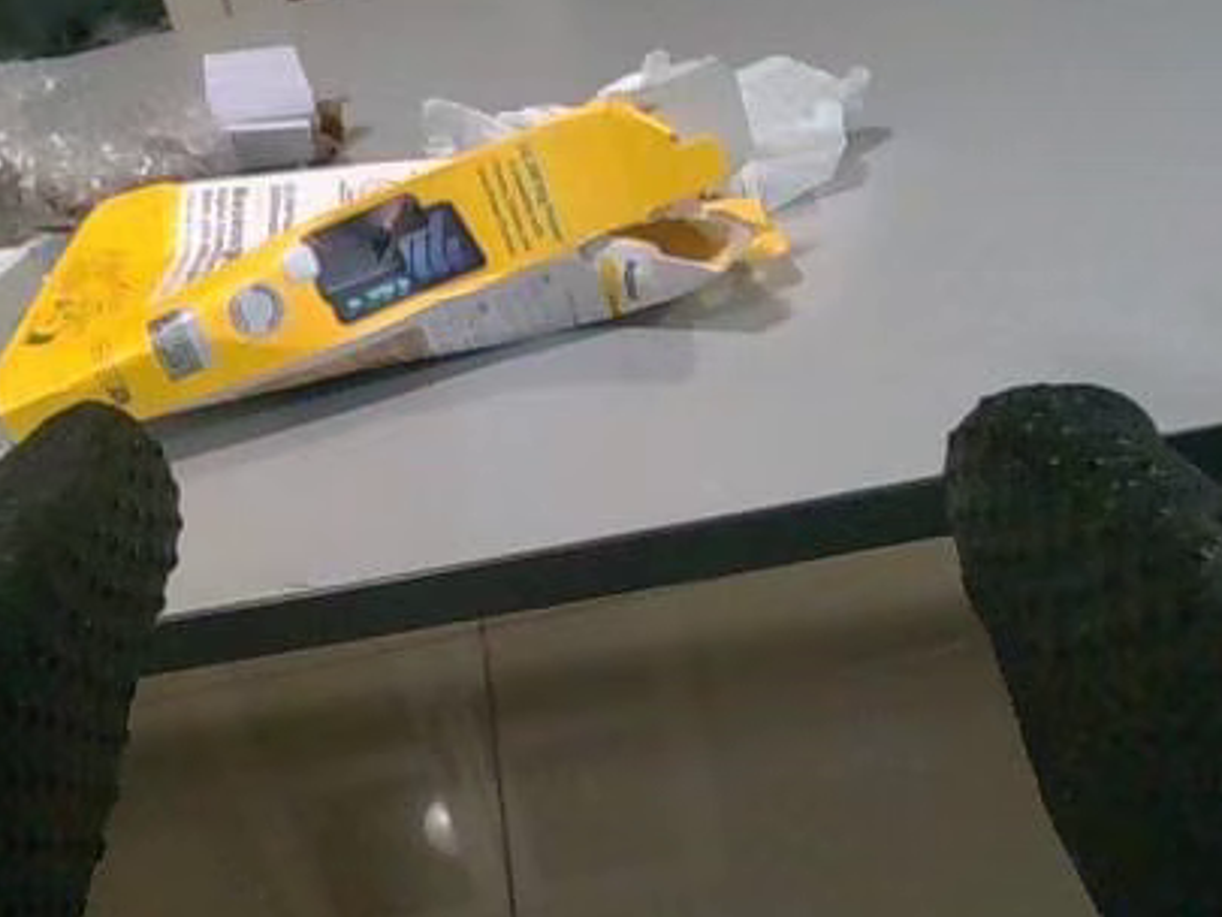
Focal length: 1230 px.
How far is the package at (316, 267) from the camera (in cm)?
35.1
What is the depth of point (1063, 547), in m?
0.08
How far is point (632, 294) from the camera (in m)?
0.33
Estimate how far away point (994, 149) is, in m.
0.39
